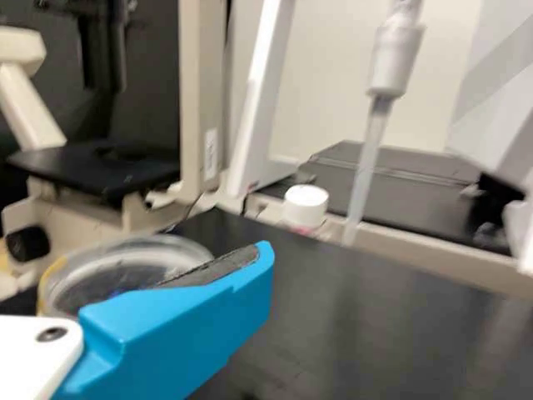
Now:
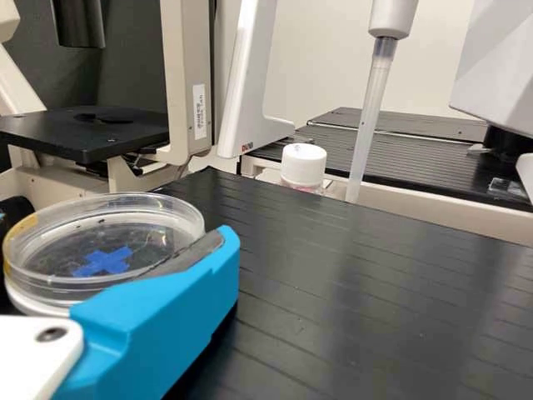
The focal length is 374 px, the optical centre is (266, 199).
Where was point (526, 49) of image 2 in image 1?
[514, 105]
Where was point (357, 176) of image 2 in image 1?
[355, 218]
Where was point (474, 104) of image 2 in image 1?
[467, 150]
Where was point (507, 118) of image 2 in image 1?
[498, 165]
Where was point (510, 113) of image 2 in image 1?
[501, 161]
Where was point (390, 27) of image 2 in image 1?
[387, 86]
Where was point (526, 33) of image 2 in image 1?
[514, 90]
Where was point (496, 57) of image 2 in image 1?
[487, 109]
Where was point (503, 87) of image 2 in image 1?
[493, 138]
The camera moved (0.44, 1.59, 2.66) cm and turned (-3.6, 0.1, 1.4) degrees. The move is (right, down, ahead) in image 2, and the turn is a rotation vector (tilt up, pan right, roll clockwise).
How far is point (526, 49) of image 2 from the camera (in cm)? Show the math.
Match in image 1: (514, 105)
Lens distortion: small
Corrected for the turn = (514, 105) rotated by (3.6, -0.1, -1.4) degrees = (515, 74)
Shift in y = 74 - 49 = 25 px
Pixels from centre = 74 - 199 = -125 px
Depth = (focal length * move down - pixels from centre * move ahead) / shift = (374 * 1.59 - (-125) * 2.66) / 25 = (594.66 - (-332.5)) / 25 = 927.16 / 25 = 37.1 cm
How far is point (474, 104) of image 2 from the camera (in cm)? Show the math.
Match in image 1: (467, 150)
Lens distortion: small
Corrected for the turn = (467, 150) rotated by (3.6, -0.1, -1.4) degrees = (467, 121)
Shift in y = 121 - 104 = 17 px
Pixels from centre = 121 - 199 = -78 px
Depth = (focal length * move down - pixels from centre * move ahead) / shift = (374 * 1.59 - (-78) * 2.66) / 17 = (594.66 - (-207.48)) / 17 = 802.14 / 17 = 47.2 cm
